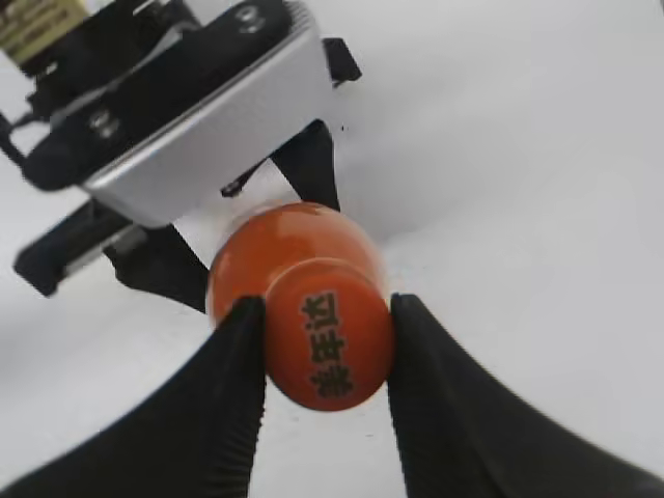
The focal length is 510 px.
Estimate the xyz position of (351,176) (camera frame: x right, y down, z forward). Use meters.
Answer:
(0.012, -0.037, 0.349)

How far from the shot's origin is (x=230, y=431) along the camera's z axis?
0.262 ft

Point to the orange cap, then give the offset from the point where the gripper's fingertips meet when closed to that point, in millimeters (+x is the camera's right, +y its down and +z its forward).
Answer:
[329, 334], offset (0, -5, -21)

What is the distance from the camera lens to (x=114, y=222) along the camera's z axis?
0.202 m

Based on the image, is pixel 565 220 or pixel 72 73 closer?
pixel 72 73

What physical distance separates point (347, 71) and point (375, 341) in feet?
0.482

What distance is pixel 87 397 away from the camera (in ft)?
1.069

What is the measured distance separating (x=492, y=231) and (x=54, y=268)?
0.278m

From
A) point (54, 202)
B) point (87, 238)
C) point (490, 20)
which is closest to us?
point (87, 238)

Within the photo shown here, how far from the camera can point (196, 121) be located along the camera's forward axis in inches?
4.69

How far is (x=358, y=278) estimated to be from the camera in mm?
105

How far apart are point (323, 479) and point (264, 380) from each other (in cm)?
27.9

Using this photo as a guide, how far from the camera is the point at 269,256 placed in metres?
0.147

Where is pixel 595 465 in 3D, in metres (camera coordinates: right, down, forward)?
(0.030, 0.028, 0.060)

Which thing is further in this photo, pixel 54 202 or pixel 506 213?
pixel 506 213

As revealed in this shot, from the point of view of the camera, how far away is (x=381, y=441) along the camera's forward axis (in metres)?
0.359

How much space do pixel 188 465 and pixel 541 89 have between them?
0.372 m

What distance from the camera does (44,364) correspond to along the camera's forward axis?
32.1 cm
